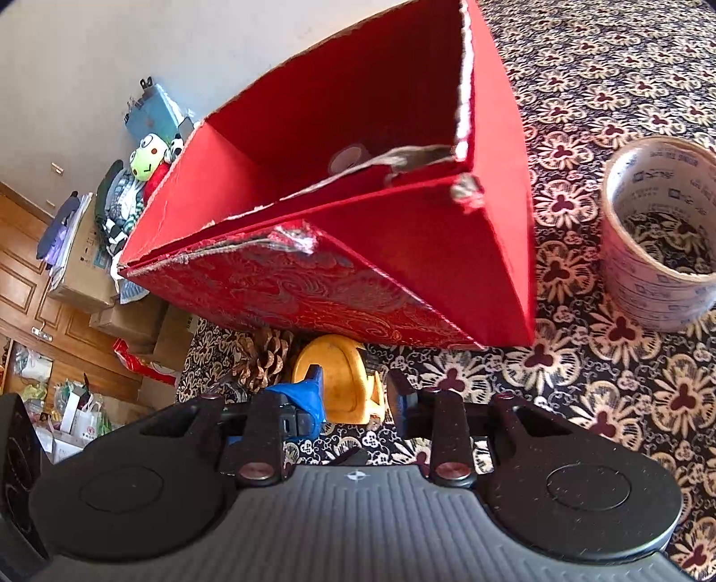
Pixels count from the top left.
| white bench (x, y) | Not in this picture |
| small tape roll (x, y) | (x=349, y=157) |
